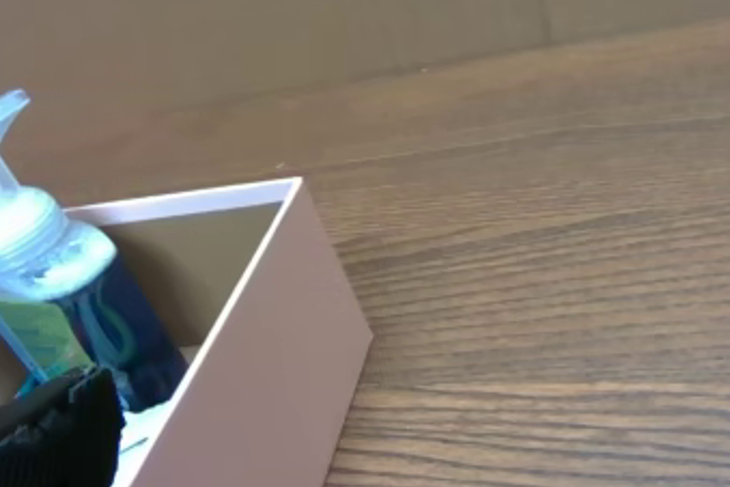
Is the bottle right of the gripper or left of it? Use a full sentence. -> The bottle lies to the gripper's left.
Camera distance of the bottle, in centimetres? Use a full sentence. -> Looking through the camera, the bottle is about 30.7 centimeters away.
